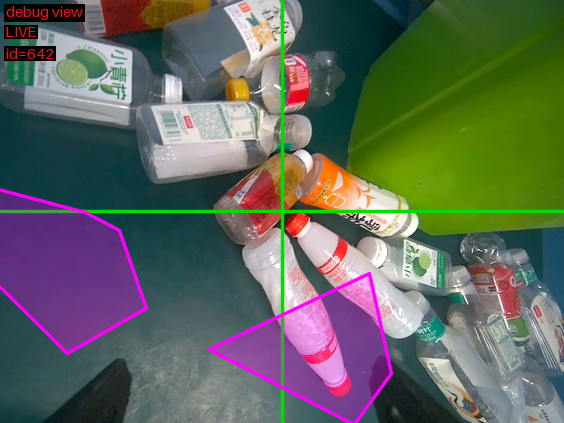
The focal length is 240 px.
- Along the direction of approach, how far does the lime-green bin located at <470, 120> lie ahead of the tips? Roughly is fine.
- Roughly 19 cm.
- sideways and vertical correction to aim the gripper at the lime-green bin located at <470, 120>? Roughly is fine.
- Right 21 cm, then up 7 cm.
